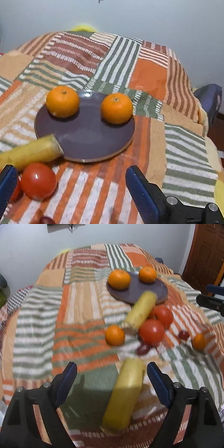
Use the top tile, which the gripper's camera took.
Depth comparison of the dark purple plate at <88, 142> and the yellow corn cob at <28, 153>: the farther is the dark purple plate.
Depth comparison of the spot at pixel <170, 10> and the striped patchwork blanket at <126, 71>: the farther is the spot at pixel <170, 10>.
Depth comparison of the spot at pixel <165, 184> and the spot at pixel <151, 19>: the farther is the spot at pixel <151, 19>.
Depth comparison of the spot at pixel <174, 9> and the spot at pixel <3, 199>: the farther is the spot at pixel <174, 9>.
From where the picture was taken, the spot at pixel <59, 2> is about 104 cm away.
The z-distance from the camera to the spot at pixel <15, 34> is 119 cm.
